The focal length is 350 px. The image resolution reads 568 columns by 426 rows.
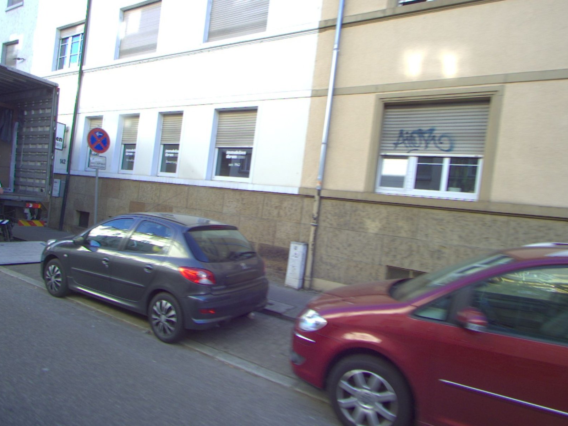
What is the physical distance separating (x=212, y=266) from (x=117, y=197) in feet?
25.6

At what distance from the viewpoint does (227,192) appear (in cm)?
851

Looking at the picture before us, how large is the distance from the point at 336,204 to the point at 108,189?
7.52 meters

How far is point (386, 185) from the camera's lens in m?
6.97

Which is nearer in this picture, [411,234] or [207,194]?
[411,234]

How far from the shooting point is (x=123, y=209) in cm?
1037

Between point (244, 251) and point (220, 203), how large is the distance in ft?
13.2

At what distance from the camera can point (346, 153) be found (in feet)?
23.5

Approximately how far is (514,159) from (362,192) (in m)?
2.51

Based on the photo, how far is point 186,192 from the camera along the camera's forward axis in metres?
9.16

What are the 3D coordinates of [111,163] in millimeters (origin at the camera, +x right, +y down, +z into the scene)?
(-5419, -1506, 10832)

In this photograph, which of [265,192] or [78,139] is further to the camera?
[78,139]

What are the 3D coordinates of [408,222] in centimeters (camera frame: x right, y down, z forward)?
(227, 16, 649)

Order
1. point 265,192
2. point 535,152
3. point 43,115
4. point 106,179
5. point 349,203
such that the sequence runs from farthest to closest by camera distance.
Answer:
point 106,179 → point 43,115 → point 265,192 → point 349,203 → point 535,152

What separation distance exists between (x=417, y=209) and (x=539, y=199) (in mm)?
1773

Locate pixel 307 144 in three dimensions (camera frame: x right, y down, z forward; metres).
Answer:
(0.51, -1.41, 7.61)

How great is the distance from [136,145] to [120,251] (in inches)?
258

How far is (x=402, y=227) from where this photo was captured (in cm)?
653

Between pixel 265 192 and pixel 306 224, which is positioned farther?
pixel 265 192

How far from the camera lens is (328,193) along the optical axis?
7.19 meters

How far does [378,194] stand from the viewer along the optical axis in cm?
702

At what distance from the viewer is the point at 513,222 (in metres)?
5.74

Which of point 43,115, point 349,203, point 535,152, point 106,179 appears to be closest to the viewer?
point 535,152
